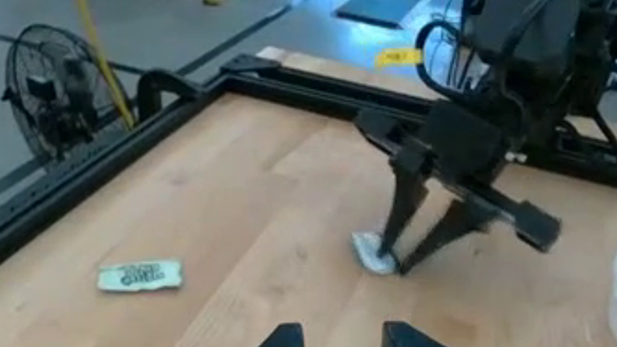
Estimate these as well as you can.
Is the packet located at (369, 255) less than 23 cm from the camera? No.
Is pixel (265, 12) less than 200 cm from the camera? No.
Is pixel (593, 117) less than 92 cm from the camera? Yes.
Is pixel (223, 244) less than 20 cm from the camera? No.
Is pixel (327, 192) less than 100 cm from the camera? Yes.
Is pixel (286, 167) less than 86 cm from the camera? Yes.
